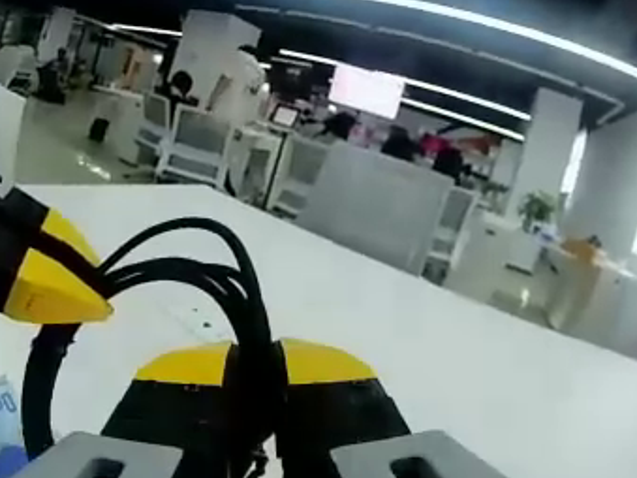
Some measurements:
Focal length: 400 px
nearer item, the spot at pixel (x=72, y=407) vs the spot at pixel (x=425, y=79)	The spot at pixel (x=72, y=407).
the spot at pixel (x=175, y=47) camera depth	4.53 meters.
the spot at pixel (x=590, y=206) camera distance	4.56 meters.
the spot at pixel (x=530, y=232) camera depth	2.93 meters.
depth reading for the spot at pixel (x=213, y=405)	0.08 meters.
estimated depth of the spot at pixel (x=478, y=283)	2.94 meters.
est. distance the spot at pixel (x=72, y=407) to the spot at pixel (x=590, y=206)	5.86 meters.
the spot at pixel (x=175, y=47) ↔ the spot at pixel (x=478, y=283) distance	4.47 meters.
